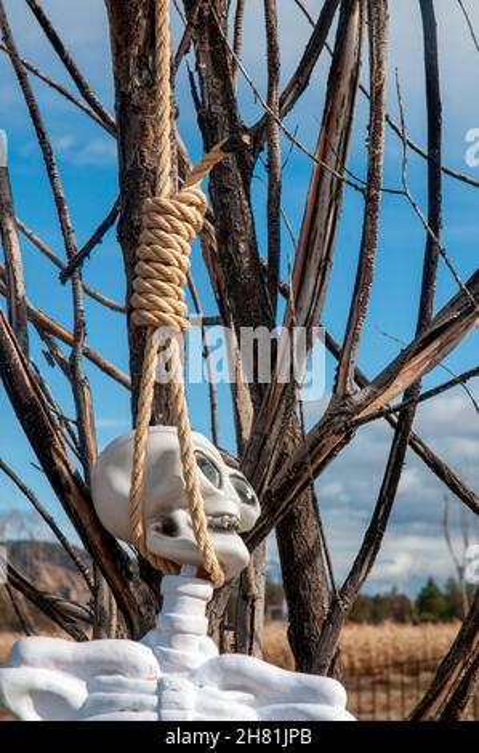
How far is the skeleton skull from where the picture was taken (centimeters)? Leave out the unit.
207
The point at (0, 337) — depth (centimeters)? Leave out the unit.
229
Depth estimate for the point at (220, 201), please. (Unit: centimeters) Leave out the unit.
273
